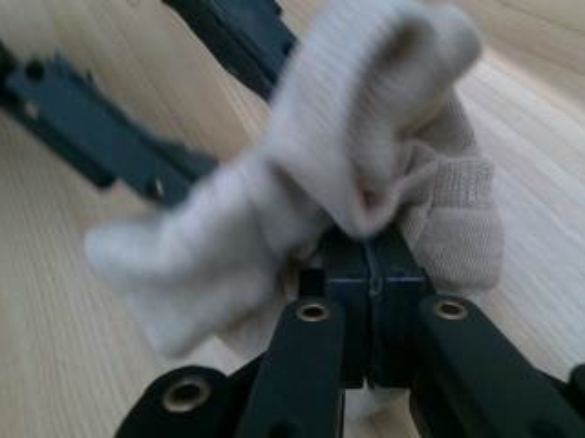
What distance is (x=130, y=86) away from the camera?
0.182 meters

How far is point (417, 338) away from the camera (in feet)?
0.203

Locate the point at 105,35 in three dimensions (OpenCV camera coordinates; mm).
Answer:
(-93, -92, 204)

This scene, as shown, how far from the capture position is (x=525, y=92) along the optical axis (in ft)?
0.406

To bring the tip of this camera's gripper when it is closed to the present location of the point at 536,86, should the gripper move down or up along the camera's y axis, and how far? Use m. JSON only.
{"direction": "up", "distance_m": 0.050}

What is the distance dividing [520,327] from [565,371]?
1.4 centimetres

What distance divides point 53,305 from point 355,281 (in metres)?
0.124

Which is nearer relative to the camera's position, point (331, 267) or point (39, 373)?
point (331, 267)

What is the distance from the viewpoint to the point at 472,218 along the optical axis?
0.088 meters

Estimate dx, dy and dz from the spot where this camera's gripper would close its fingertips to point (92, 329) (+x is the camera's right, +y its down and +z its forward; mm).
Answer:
(-84, 30, 26)

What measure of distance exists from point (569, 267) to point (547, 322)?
0.016 m

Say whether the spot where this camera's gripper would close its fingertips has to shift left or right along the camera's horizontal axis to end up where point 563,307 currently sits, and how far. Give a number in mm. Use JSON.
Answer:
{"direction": "right", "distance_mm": 52}

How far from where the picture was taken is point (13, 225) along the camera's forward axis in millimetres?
169

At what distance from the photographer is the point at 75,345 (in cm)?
13.6

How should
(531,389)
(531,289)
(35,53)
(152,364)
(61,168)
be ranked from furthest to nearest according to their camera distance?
(35,53), (61,168), (152,364), (531,289), (531,389)

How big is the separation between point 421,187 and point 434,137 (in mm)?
13

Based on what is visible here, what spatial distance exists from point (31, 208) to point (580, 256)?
0.196 meters

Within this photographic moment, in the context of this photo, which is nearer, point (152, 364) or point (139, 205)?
point (152, 364)

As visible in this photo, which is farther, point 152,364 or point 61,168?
point 61,168

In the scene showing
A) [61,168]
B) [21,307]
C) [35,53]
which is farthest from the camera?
[35,53]

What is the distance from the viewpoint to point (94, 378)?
12.9cm

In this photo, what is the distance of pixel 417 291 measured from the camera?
6.5cm

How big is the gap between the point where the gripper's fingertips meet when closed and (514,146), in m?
0.059

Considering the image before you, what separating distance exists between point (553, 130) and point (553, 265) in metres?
0.044

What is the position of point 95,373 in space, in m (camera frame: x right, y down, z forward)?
(-0.062, 0.049, 0.130)

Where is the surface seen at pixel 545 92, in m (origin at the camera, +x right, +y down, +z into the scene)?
(0.082, -0.041, 0.122)

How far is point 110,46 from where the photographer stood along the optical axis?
7.84 inches
